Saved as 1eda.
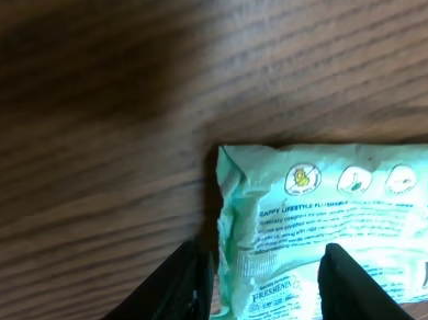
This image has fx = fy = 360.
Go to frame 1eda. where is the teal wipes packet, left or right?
right
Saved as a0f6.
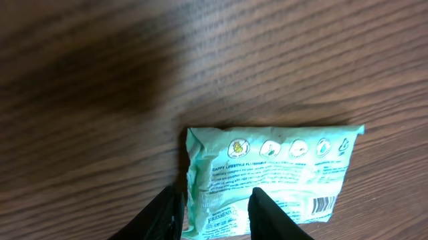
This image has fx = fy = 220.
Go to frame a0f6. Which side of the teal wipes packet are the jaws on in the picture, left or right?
left
